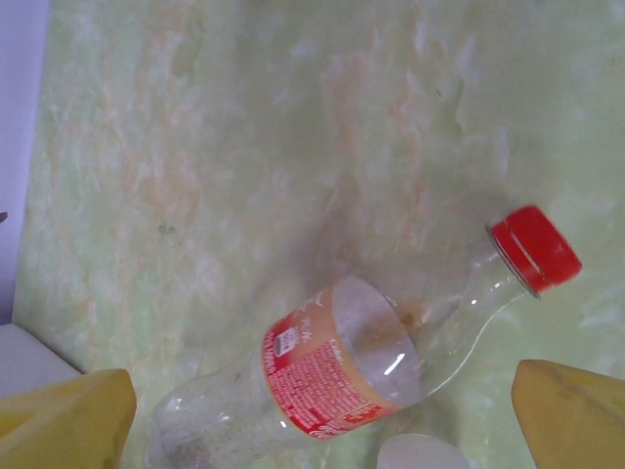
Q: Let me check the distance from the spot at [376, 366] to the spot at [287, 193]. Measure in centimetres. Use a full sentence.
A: In the real scene, the spot at [376, 366] and the spot at [287, 193] are separated by 11.8 cm, point to point.
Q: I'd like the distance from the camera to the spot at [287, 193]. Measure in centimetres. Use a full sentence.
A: The camera sees the spot at [287, 193] at a depth of 23.1 cm.
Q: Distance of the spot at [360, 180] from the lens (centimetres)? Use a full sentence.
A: The camera sees the spot at [360, 180] at a depth of 20.6 cm.
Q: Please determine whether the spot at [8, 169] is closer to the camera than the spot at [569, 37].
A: Nope.
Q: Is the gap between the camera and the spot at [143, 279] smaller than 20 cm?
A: Nope.
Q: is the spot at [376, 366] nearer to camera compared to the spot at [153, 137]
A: Yep.
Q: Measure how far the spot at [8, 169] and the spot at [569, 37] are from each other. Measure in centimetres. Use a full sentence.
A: The spot at [8, 169] and the spot at [569, 37] sit about 51.1 cm from each other.
